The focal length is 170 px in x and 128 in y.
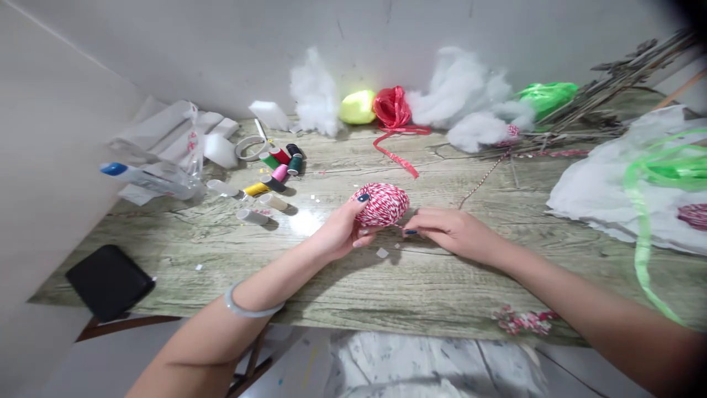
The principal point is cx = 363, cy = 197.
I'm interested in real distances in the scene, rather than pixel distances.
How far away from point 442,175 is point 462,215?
15.6 centimetres

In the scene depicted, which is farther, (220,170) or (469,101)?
(220,170)

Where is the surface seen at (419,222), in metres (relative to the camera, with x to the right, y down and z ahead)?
(0.067, 0.039, 0.207)

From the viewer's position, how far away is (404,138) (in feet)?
1.291

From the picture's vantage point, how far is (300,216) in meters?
0.316

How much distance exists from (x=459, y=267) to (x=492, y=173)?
228 mm

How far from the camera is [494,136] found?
294 mm

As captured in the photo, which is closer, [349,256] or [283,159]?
[349,256]

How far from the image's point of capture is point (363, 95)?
0.387 metres

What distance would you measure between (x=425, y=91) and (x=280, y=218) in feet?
1.485

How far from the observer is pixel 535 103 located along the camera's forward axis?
330 mm

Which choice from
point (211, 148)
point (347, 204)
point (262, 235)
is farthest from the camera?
point (211, 148)

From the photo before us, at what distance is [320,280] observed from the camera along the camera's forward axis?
25.9 centimetres

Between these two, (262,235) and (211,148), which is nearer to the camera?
(262,235)

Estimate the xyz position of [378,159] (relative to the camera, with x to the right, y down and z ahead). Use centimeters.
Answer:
(3.3, -10.7, 36.8)

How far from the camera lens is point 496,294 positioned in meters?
0.223

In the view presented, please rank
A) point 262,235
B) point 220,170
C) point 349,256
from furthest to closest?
point 220,170, point 262,235, point 349,256

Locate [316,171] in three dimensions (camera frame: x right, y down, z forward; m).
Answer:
(-0.099, -0.073, 0.368)

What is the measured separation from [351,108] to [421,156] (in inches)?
8.48

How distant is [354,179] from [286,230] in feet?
0.577

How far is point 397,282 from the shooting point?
0.242 metres

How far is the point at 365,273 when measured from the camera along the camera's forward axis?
0.255 metres

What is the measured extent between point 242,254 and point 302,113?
1.341ft
